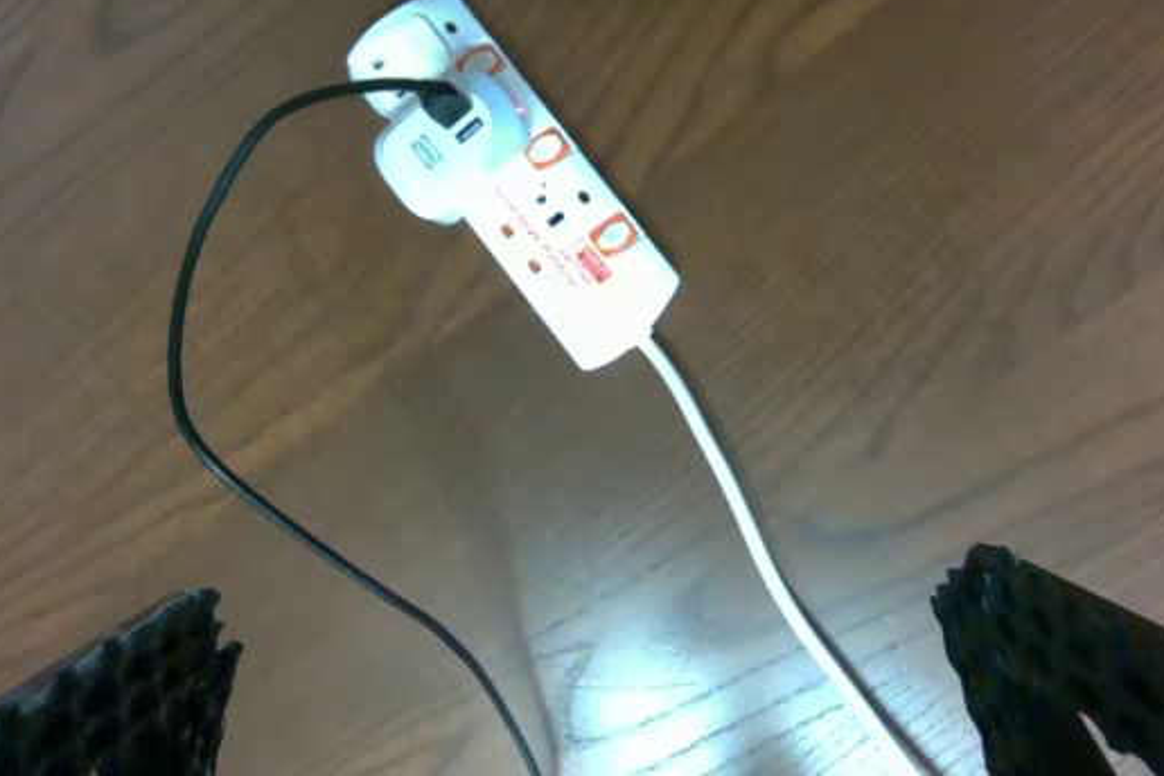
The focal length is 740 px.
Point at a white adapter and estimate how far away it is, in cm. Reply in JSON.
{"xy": [481, 159], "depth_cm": 32.9}
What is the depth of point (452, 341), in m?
0.39
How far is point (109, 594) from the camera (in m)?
0.43
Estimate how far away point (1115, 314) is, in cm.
34.4
